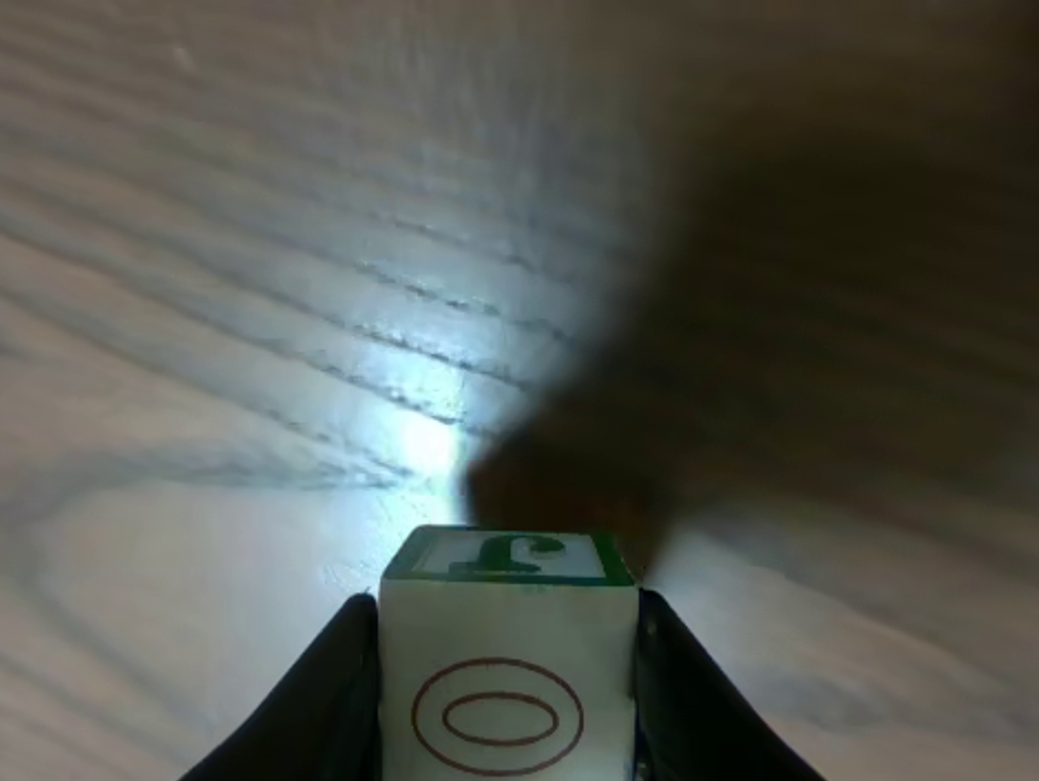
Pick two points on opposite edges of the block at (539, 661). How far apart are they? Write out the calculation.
Real span ≈ 2.8 cm
Edges: (381, 661), (631, 661)
Span in pixels = 631 - 381 = 250 px
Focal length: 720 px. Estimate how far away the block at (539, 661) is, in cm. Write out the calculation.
Depth = focal length · real span / span in pixels = 720 · 2.8 / 250 = 8.1 cm
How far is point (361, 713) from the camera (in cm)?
7.7
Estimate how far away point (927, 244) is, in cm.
9.0
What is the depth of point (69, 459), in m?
0.14
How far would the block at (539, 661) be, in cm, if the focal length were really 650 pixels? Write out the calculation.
Depth = focal length · real span / span in pixels = 650 · 2.8 / 250 = 7.3 cm
